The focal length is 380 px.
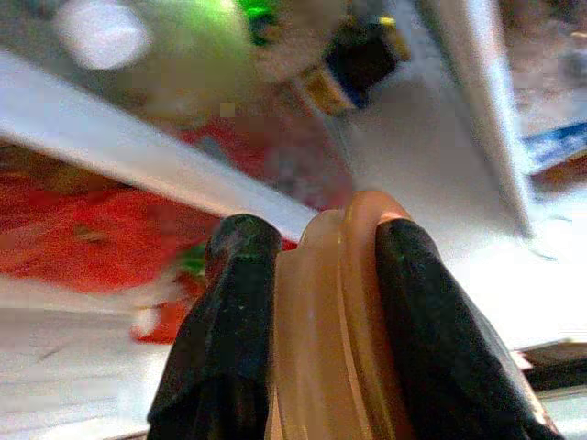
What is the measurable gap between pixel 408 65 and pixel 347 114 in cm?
10.1

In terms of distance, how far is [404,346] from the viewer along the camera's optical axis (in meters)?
0.063

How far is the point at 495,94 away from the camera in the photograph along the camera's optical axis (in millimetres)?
185

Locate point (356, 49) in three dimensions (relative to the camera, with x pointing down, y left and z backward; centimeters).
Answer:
(-21.4, -7.6, -47.2)

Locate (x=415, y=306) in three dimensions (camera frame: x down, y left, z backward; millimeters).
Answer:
(15, -20, -63)

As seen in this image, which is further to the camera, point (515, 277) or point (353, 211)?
point (515, 277)

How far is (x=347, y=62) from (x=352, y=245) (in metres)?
0.448

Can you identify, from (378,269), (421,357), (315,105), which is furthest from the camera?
(315,105)

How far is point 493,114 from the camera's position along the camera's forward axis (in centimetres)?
20.5

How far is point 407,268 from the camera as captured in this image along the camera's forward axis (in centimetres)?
7.0

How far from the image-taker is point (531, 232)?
1.258ft

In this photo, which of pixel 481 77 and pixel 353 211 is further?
pixel 481 77

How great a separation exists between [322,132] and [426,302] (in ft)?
1.517

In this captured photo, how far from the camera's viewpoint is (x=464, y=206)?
41.8cm

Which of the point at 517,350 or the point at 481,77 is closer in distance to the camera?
the point at 481,77

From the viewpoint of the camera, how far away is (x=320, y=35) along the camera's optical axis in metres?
0.408

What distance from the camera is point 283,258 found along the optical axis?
0.089 metres

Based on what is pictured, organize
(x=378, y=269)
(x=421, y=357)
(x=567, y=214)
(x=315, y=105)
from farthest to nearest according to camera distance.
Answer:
(x=315, y=105) > (x=567, y=214) > (x=378, y=269) > (x=421, y=357)

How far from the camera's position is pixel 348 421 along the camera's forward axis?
0.209ft

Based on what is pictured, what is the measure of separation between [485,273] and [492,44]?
1.000 ft

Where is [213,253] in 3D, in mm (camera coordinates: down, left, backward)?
(9, 21, -95)

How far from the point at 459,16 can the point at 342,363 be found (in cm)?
14.8
